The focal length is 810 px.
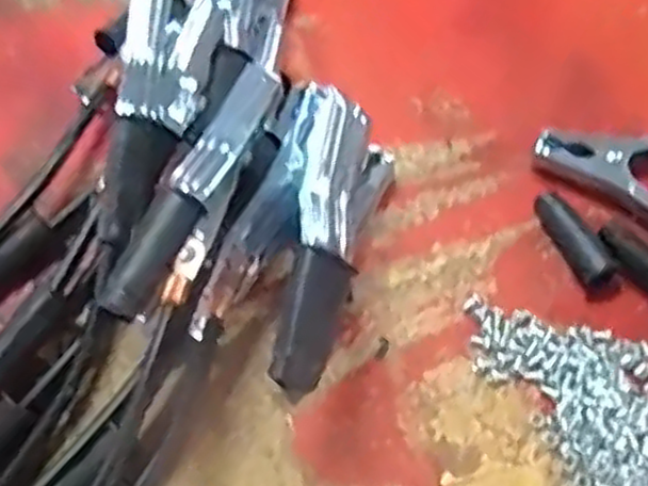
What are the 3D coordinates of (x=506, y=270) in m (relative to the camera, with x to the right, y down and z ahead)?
(0.104, 0.016, 0.457)

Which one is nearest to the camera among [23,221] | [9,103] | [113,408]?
[113,408]

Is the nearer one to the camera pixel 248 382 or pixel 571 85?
pixel 248 382

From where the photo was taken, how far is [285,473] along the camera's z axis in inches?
16.02

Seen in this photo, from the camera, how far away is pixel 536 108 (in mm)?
520

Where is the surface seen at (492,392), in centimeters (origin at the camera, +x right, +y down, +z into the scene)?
(8.9, 7.9, 42.4)

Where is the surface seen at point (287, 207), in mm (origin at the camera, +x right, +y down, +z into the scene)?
(-18, -18, 409)

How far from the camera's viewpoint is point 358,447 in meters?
0.41

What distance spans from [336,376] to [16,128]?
24.8 centimetres

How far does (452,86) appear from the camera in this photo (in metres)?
0.53

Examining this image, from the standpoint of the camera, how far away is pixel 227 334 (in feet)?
1.44

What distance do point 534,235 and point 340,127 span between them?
14.3 centimetres

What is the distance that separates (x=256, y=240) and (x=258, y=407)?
0.09m

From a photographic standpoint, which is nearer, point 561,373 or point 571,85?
point 561,373

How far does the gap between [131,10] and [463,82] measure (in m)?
0.22

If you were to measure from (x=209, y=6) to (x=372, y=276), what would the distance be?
0.17 m

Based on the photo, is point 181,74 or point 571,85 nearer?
point 181,74

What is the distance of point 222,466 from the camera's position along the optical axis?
0.41 m

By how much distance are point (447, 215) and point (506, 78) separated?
0.393 ft

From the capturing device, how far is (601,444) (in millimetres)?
402

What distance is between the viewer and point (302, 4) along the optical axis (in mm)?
547

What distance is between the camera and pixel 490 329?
436 millimetres

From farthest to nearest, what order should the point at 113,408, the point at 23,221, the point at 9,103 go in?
1. the point at 9,103
2. the point at 23,221
3. the point at 113,408
